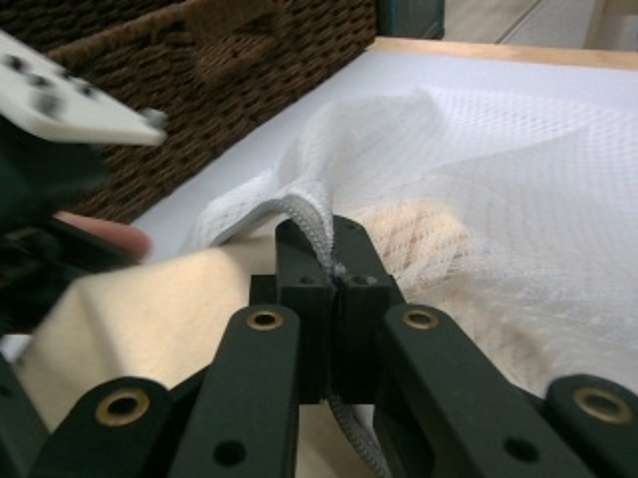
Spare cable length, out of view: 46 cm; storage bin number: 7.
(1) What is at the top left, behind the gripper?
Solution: A brown wicker basket
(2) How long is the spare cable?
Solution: 46 cm
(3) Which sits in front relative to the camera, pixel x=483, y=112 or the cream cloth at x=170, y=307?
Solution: cream cloth at x=170, y=307
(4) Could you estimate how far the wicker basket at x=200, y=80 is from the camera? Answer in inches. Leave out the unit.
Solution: 11.9
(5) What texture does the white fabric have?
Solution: It has a fine, see-through mesh texture.
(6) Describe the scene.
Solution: A black gripper is holding the grey zipper edge of a white mesh bag on a white surface. Cream fabric lies beneath the gripper, and a brown woven basket stands behind it. Part of a finger and another dark device are visible at the left.
